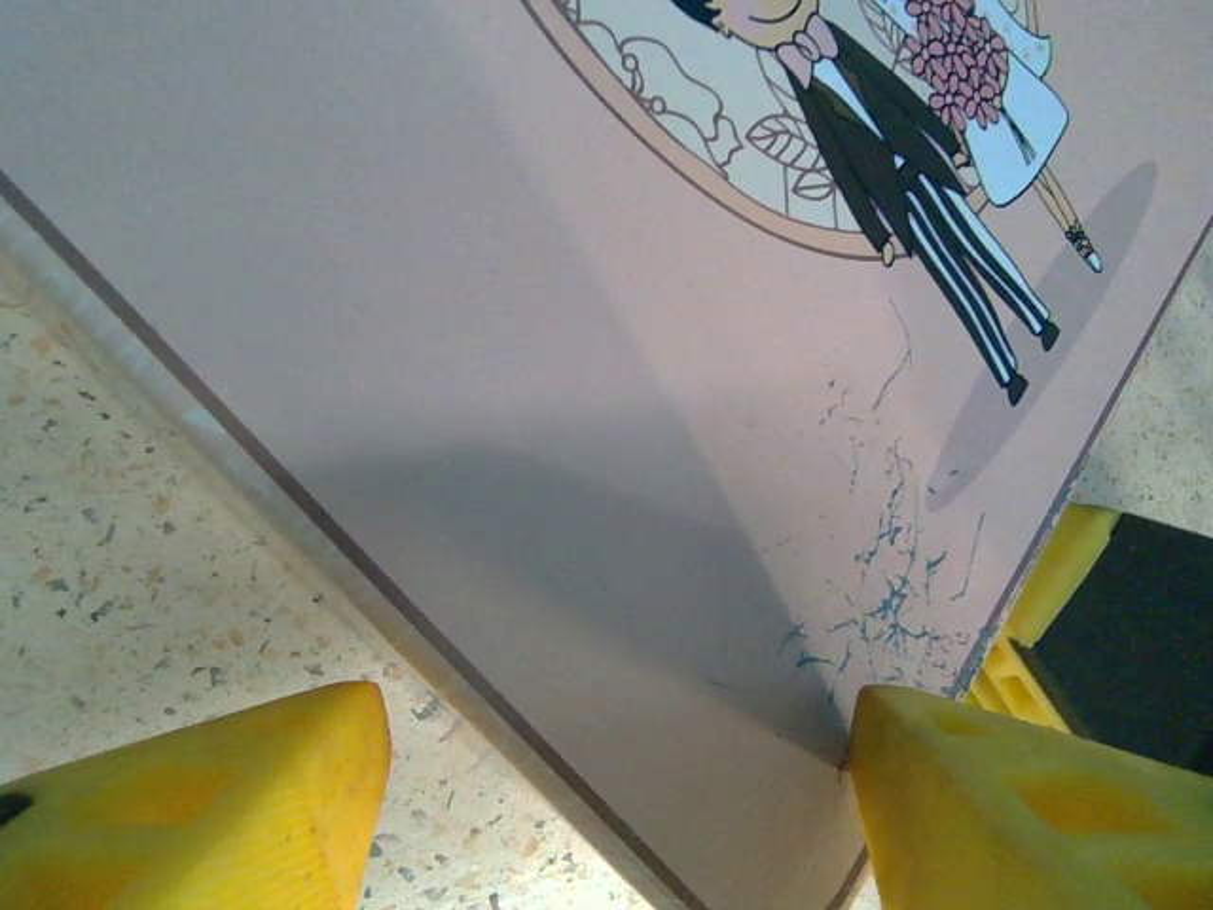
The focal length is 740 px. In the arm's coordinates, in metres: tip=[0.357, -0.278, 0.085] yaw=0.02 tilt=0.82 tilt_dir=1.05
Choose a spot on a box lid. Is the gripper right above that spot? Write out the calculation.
Box lid: at (569, 380)
Where the gripper would land: (616, 725)
Offset right in the image ≈ -0.013 m
Offset up in the image ≈ 0.040 m
Image right, in the arm's axes = (cos(yaw), sin(yaw)) = (cos(0.02), sin(0.02)) = (1.000, 0.020)
Image up, in the arm's axes = (-sin(yaw), cos(yaw)) = (-0.020, 1.000)
Move = offset right × image right + offset up × image up = -0.013 × (1.000, 0.020) + 0.040 × (-0.020, 1.000) = (-0.014, 0.040) m
Target = tip + move = (0.357, -0.278) + (-0.014, 0.040) = (0.343, -0.238) m
Distance to move = √((-0.014)² + 0.040²) = 0.042 m
Lined up (within 0.02 m)? 0.042 ≥ 0.02, so no
